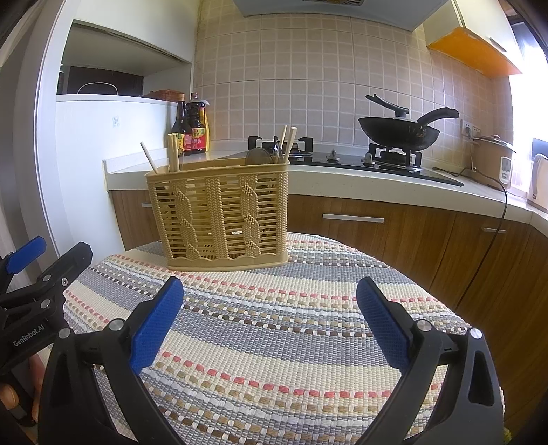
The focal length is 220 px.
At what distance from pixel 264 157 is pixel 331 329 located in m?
0.209

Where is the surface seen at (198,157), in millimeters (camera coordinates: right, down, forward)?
(-271, -233, 715)

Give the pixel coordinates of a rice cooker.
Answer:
[493, 155]

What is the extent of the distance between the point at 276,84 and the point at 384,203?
78.3cm

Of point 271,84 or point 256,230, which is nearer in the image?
point 256,230

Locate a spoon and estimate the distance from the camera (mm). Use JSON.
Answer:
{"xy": [257, 157], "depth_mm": 249}

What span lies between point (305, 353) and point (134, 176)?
569mm

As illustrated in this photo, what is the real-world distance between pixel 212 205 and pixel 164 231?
0.083m

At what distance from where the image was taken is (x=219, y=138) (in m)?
1.004

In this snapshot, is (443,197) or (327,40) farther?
(327,40)

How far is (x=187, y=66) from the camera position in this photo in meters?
0.838

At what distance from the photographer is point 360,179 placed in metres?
0.410

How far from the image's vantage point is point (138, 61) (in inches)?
25.60

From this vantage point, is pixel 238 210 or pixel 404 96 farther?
pixel 404 96

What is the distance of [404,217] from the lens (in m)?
0.437

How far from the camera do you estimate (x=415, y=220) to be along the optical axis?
0.435m

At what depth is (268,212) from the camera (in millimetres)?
275

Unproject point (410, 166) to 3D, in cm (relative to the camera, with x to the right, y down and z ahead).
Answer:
(45.5, -18.6, 59.7)

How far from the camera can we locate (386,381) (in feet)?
0.439
